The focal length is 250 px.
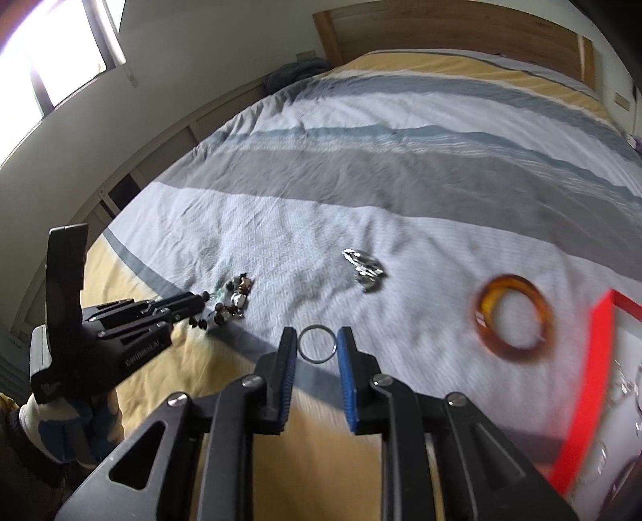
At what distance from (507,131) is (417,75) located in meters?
0.683

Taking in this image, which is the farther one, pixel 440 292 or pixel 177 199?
pixel 177 199

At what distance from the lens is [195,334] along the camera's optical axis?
227 mm

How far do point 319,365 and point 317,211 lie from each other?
7.33 inches

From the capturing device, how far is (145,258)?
0.338 metres

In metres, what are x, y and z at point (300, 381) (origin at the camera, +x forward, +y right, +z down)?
(0.179, -0.014, 0.087)

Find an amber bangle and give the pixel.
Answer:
(481, 313)

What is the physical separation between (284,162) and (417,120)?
0.285 meters

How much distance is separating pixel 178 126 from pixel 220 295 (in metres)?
1.341

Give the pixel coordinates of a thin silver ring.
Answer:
[316, 362]

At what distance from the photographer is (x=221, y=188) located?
16.22 inches

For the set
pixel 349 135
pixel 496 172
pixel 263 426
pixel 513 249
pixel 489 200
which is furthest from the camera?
pixel 349 135

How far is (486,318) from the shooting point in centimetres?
15.6

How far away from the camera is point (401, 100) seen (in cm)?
51.8

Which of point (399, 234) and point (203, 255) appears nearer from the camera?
point (399, 234)

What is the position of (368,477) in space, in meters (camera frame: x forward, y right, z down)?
(0.117, 0.033, 0.138)

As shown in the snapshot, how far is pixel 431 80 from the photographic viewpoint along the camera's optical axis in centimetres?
63.9

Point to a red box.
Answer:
(593, 360)

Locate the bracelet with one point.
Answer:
(237, 299)

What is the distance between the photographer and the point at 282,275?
0.247m

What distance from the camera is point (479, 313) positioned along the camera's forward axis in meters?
0.160
